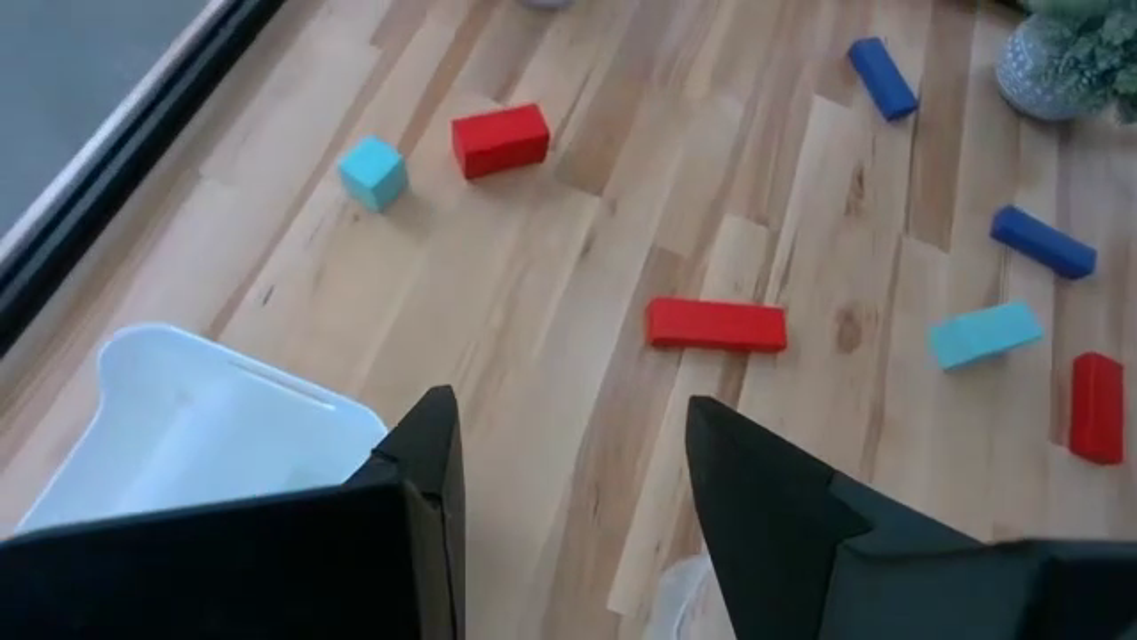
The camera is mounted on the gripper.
real distance the long red rectangular block at [1098, 384] to the small purple-blue rectangular block at [871, 59] = 301 millimetres
the teal block at [373, 168] width (real) = 41 millimetres
the long red rectangular block at [1098, 384] distance from viewpoint = 401 millimetres
camera depth of the teal block at [373, 168] = 356 millimetres
